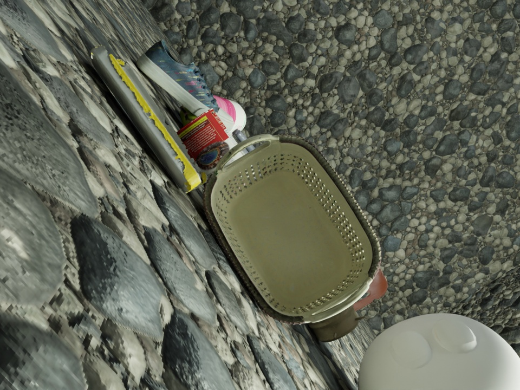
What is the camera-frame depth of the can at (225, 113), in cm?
117.6
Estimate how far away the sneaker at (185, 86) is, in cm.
102.3
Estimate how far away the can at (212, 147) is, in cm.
85.1
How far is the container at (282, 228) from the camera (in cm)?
69.7
